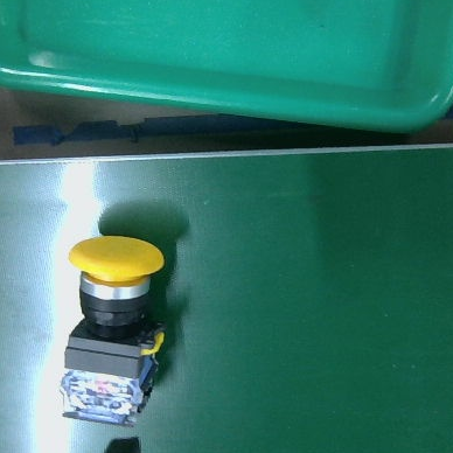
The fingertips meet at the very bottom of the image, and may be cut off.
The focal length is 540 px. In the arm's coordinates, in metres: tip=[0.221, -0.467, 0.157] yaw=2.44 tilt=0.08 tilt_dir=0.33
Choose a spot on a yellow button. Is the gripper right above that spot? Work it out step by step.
Yellow button: pixel (116, 259)
Spot straight below the gripper: (296, 338)
Gap right in the image: about -0.076 m
Gap up in the image: about 0.043 m
Image right, in the arm's axes = (cos(yaw), sin(yaw)) = (cos(2.44), sin(2.44)) = (-0.764, 0.645)
Image up, in the arm's axes = (-sin(yaw), cos(yaw)) = (-0.645, -0.764)
Move = gap right * image right + gap up * image up = -0.076 * (-0.764, 0.645) + 0.043 * (-0.645, -0.764) = (0.030, -0.082) m
Target = tip + move = (0.221, -0.467) + (0.030, -0.082) = (0.251, -0.549) m
Distance to move = sqrt(0.030^2 + (-0.082)^2) = 0.087 m
Lined up (within 0.02 m)? 0.087 >= 0.02, so no
